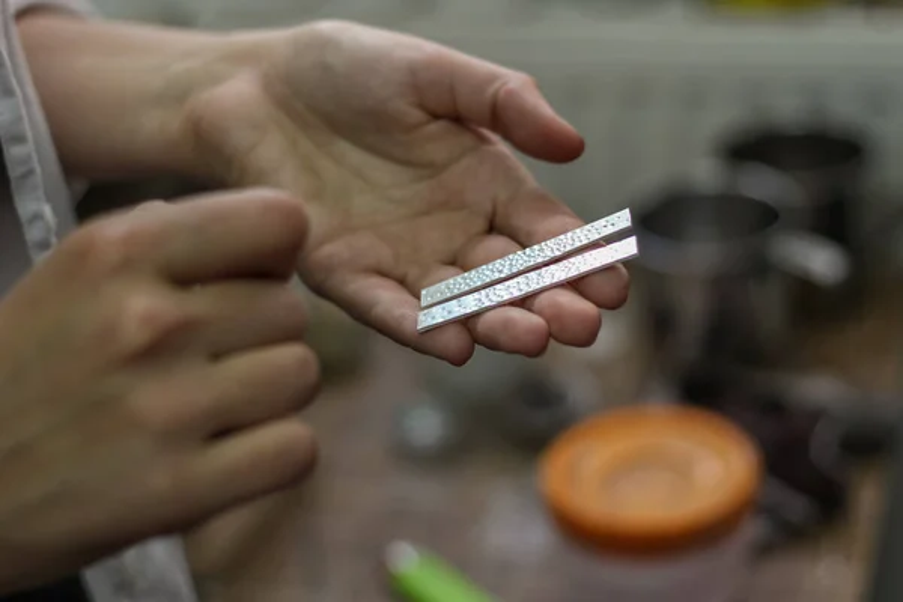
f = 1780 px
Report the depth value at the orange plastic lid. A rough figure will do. 90 cm
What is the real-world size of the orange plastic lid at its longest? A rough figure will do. 11 cm
